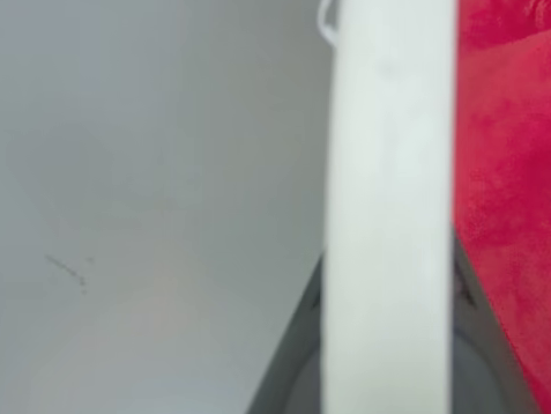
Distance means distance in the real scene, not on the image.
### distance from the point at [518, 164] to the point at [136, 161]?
12.6 cm

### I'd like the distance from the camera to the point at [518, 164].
14.9 cm

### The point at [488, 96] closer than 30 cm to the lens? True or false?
true

